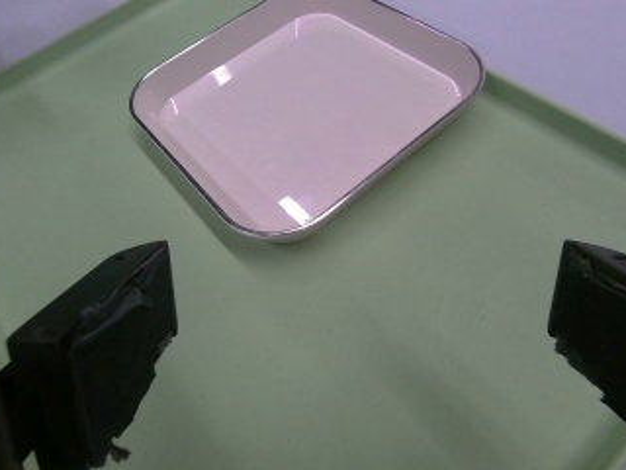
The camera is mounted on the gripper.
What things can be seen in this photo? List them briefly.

Shallow rectangular dish, green tray, two black gripper fingers

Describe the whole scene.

An empty, pale pinkish-white dish with rounded corners and a dark rim sits on a green tray. Two black gripper fingers with ragged edges reach in from the left and right. A pale lavender surface shows beyond the tray at the top.

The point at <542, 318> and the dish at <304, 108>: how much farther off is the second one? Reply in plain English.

From the viewpoint, the dish at <304, 108> is farther than the point at <542, 318> by approximately 0.080 metres.

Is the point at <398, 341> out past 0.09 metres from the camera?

yep

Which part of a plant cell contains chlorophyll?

The chloroplast

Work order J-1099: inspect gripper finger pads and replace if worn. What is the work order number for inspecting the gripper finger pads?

The work order number is J-1099.

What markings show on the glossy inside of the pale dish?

Bright white light reflections

